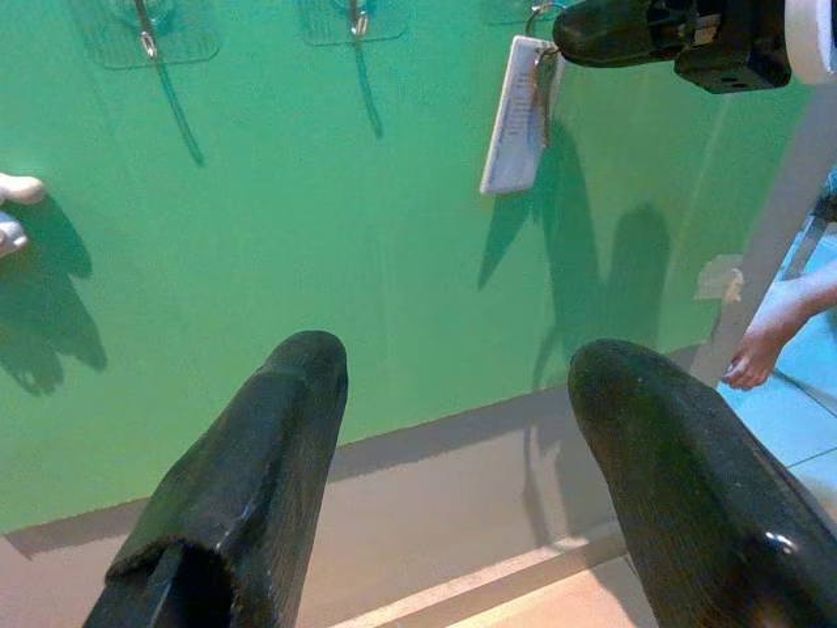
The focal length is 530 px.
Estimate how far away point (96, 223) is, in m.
0.25
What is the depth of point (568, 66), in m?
0.29
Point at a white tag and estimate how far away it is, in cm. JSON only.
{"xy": [515, 149], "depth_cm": 30.9}
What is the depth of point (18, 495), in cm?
32.7
